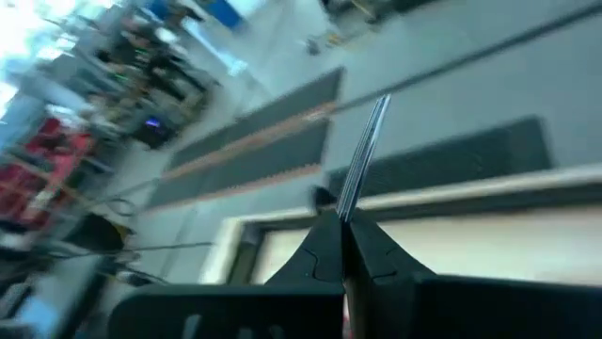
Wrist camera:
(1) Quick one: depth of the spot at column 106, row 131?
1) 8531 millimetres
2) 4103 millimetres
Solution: 2
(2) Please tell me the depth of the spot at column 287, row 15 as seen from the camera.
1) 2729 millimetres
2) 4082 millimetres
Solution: 2
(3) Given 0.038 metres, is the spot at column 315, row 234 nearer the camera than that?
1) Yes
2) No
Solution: 2
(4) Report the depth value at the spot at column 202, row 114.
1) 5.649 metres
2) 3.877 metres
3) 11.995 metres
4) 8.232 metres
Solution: 2
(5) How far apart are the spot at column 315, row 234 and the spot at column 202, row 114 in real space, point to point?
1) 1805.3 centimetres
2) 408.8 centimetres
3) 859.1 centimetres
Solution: 2
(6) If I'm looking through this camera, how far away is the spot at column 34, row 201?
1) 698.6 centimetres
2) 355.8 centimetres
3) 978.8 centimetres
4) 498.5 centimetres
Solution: 2
